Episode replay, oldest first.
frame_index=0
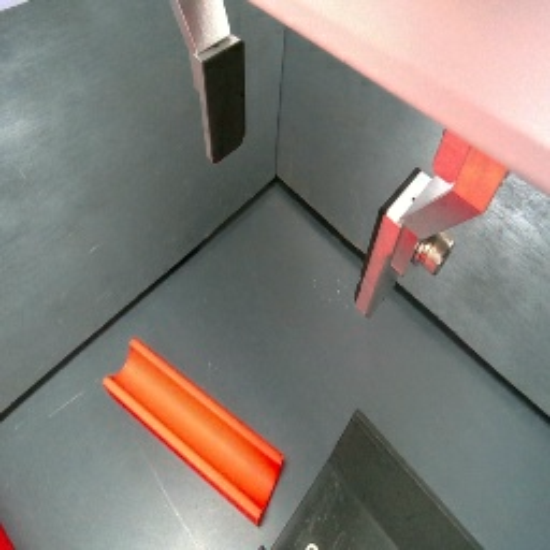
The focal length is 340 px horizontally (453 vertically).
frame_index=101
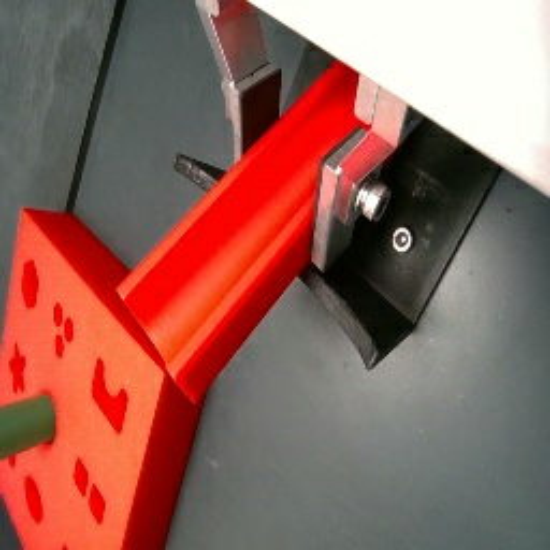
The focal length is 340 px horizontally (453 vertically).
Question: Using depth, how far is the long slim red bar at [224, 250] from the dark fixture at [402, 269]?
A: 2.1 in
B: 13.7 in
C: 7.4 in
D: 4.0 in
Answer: D

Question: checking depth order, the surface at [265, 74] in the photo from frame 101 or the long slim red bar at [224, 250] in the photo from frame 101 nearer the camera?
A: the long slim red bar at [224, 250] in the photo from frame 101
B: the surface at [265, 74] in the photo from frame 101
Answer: A

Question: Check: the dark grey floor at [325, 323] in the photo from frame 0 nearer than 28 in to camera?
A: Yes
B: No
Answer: A

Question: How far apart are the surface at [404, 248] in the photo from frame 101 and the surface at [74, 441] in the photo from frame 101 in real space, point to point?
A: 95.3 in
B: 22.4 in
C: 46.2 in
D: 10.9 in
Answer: D

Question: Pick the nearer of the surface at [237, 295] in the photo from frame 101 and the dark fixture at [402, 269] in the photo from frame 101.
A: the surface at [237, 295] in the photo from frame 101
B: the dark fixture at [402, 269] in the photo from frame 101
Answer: A

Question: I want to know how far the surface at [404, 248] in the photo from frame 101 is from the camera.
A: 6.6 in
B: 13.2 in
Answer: A

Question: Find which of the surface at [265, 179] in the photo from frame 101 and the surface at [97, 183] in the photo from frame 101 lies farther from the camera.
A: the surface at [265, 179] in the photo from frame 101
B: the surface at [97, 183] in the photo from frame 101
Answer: B

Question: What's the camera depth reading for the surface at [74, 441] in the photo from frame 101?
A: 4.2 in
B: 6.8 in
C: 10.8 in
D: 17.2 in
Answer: C

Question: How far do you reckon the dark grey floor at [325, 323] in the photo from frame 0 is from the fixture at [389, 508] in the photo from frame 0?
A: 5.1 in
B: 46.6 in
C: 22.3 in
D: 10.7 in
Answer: A

